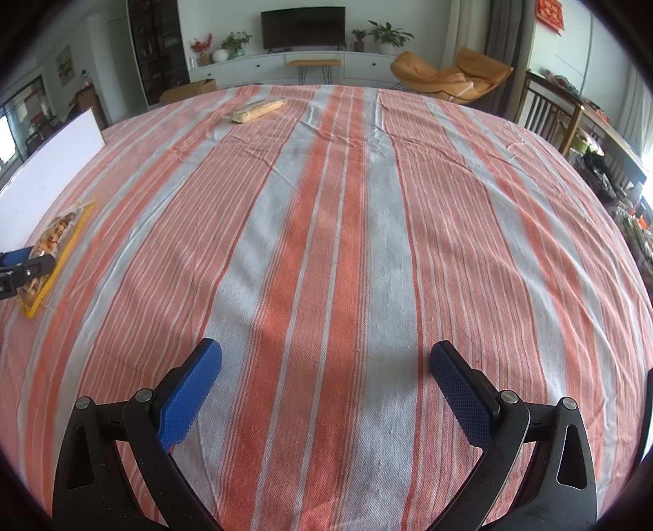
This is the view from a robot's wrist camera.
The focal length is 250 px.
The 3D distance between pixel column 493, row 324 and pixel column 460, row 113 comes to 395 mm.
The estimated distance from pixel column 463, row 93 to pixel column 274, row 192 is 1657 mm.
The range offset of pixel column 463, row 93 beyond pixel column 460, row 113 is 774 mm.
